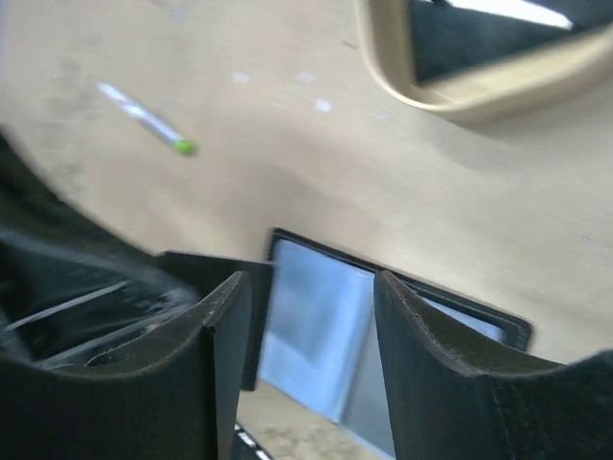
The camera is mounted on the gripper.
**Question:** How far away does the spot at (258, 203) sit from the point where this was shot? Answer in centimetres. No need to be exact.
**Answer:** About 28 cm.

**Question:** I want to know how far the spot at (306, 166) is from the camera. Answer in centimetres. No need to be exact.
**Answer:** That's 25 cm.

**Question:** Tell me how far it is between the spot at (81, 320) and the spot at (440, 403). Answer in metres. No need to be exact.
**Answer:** approx 0.18 m

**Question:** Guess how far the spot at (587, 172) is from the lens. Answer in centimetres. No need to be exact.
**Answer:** Approximately 17 cm.

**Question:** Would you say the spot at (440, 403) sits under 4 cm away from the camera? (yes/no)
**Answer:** No.

